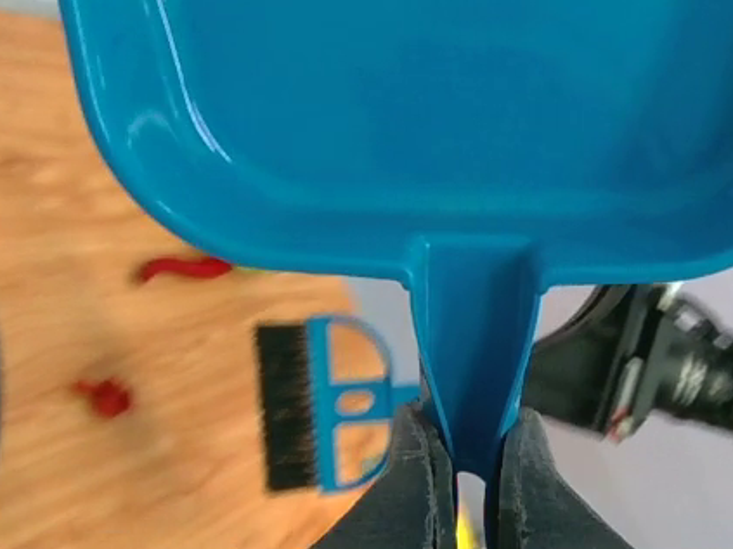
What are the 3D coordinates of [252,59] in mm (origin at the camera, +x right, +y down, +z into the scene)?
(-19, -36, 134)

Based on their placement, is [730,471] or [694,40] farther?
[730,471]

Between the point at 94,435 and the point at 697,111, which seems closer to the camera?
the point at 697,111

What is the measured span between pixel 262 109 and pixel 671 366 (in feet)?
1.198

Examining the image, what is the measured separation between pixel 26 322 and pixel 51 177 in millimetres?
146

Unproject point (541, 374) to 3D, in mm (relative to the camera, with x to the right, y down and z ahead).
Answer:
(107, 62, 447)

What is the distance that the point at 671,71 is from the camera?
12.3cm

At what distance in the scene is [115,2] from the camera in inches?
4.89

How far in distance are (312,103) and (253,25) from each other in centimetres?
1.5

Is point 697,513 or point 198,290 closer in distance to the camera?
point 198,290

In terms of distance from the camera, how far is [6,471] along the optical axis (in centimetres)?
54.7

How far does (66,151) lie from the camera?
28.41 inches

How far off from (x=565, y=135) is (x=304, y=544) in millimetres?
661

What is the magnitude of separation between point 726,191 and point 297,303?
76.5 cm

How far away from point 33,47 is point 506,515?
2.519ft

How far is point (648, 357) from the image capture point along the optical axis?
16.67 inches

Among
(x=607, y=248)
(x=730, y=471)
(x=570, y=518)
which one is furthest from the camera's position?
(x=730, y=471)

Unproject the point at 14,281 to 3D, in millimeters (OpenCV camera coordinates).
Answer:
(-265, 7, 621)

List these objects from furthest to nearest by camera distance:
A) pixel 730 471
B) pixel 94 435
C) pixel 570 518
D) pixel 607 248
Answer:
pixel 730 471, pixel 94 435, pixel 607 248, pixel 570 518

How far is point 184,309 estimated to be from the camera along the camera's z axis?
740 millimetres

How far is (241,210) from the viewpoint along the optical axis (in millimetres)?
131

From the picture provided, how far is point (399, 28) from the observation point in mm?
129

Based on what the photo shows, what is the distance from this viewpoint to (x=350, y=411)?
17.94 inches
